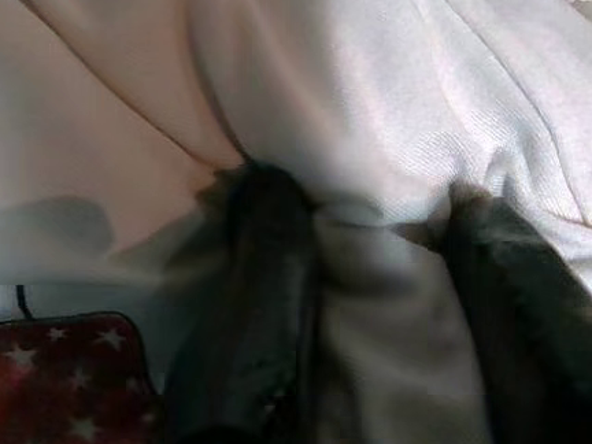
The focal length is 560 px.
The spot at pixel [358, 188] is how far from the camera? Roughly 0.082 meters.
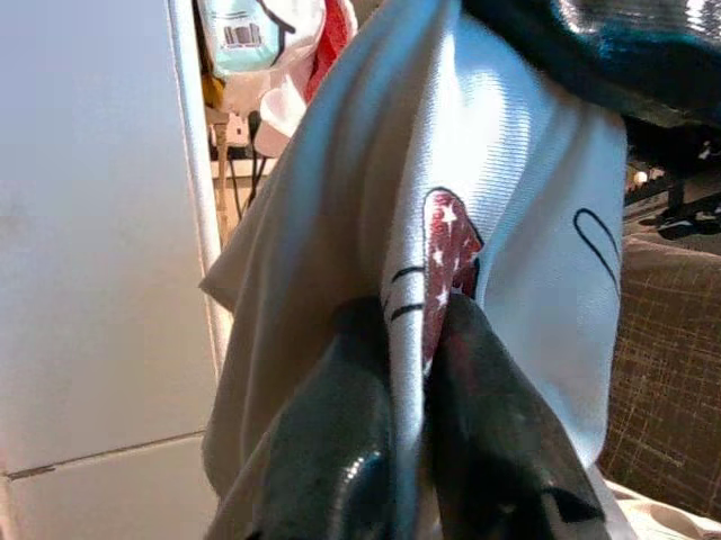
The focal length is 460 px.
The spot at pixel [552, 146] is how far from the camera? Roughly 0.103 meters.
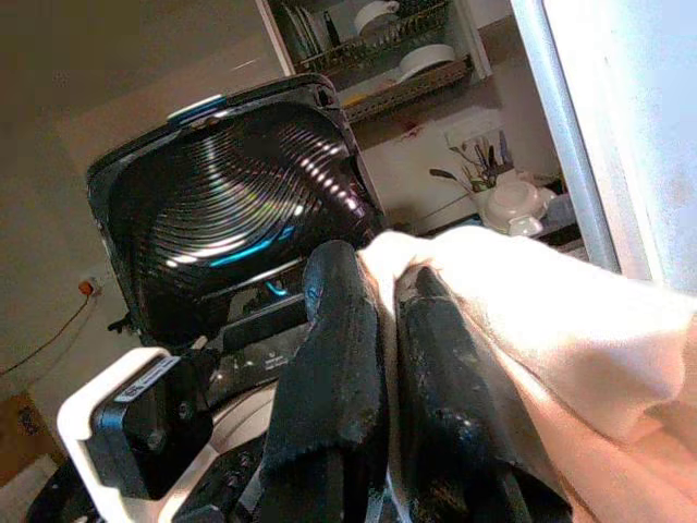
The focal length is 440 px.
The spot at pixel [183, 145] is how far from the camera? Roughly 0.722 meters.
